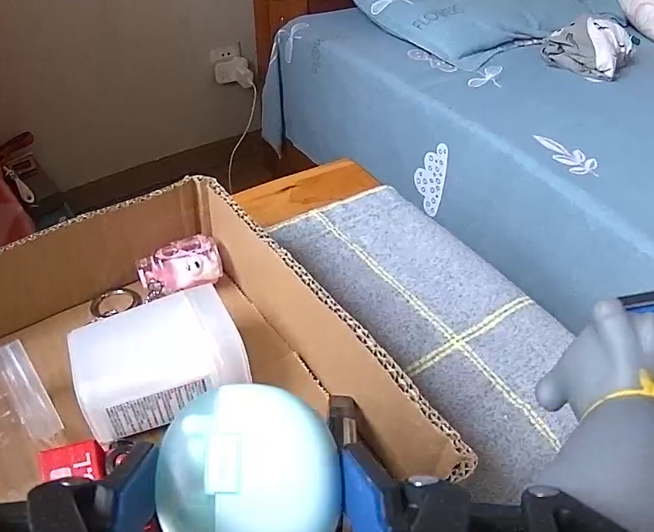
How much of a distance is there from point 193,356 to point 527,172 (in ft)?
2.026

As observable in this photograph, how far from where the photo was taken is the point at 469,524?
0.084 m

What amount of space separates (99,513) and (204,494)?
0.109ft

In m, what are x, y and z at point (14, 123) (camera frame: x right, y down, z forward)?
(-0.710, -0.351, 1.120)

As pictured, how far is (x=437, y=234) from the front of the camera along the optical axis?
1.376 feet

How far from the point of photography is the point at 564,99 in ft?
2.980

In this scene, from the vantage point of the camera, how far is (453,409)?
11.92 inches

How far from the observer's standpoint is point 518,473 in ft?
0.890

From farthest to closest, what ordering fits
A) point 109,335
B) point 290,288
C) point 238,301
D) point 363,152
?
1. point 363,152
2. point 238,301
3. point 290,288
4. point 109,335

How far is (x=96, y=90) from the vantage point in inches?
47.43

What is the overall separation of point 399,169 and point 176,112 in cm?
68.3

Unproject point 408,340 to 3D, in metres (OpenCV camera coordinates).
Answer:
(0.051, 0.045, 0.340)

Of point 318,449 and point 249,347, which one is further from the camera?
point 249,347

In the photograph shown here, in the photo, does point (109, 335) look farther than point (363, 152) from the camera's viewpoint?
No

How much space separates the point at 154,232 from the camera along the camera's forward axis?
344mm

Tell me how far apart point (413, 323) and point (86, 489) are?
0.276 metres

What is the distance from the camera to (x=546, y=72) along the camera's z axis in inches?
39.34

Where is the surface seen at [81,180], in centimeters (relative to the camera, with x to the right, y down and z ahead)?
(-61.8, -23.0, 131.6)

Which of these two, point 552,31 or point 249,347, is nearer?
point 249,347

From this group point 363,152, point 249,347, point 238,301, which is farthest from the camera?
point 363,152

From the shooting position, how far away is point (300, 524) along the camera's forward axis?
12.2 cm

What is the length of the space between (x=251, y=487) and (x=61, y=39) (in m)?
1.252

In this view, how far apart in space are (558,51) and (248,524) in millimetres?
1169
